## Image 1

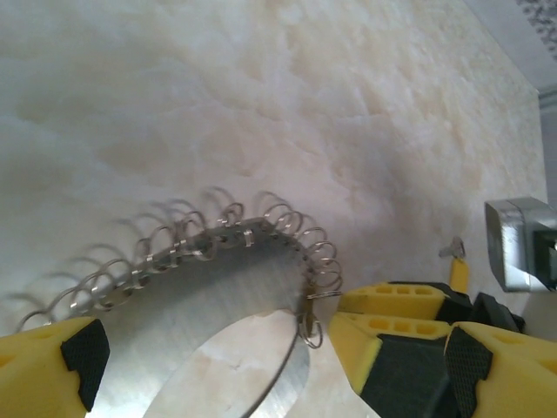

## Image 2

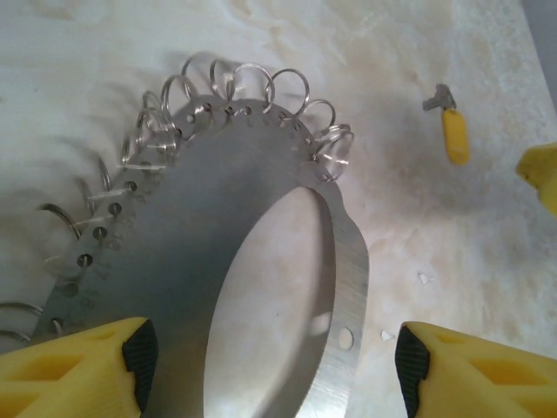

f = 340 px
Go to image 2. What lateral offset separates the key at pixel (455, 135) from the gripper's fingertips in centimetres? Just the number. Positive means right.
+14.3

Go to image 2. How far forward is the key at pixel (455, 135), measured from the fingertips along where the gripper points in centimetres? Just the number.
20.2

